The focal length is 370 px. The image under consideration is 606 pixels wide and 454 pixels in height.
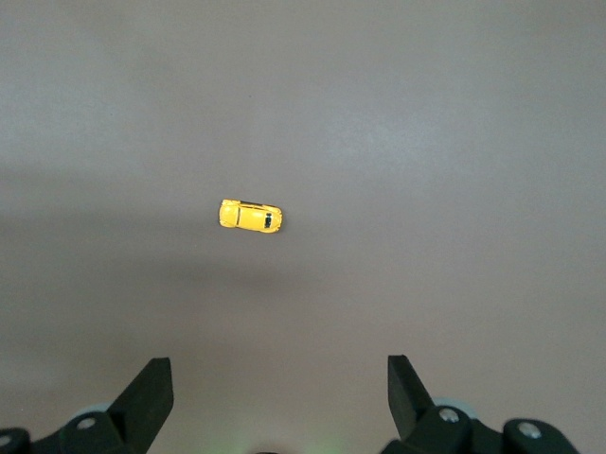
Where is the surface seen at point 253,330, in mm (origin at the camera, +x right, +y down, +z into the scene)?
(-97, 190, 680)

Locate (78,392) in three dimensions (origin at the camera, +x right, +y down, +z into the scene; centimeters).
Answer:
(-45.2, 32.7, 72.1)

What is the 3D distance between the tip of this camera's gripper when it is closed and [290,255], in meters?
0.493

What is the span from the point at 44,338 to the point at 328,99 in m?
0.701

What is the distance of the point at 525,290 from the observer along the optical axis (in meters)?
0.641

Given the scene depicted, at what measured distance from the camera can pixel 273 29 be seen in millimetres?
600

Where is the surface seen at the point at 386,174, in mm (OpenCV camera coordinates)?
(139, -92, 625)

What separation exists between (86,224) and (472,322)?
724 mm

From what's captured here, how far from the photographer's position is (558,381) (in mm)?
662

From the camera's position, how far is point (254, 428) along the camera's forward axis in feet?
2.335

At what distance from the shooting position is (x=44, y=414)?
73.1 cm

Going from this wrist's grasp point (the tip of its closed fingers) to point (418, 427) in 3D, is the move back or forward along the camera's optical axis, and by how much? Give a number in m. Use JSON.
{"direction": "back", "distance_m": 0.059}

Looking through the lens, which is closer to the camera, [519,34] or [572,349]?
[519,34]

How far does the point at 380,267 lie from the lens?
649 millimetres

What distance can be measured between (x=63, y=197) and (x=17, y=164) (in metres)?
0.102

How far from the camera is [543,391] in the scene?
66.6 centimetres

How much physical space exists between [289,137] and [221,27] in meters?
0.212

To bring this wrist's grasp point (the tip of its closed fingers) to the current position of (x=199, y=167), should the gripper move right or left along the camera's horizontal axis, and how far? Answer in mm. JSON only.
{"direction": "left", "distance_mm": 175}

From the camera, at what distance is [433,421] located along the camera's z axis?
0.340 feet

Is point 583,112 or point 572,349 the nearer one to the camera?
point 583,112

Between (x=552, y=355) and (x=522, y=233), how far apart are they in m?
0.235

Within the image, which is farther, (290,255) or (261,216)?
(290,255)

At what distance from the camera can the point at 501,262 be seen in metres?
0.636

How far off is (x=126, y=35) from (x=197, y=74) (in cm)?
13.7

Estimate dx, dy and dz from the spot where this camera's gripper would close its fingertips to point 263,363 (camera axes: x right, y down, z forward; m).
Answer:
(-0.068, 0.195, 0.525)
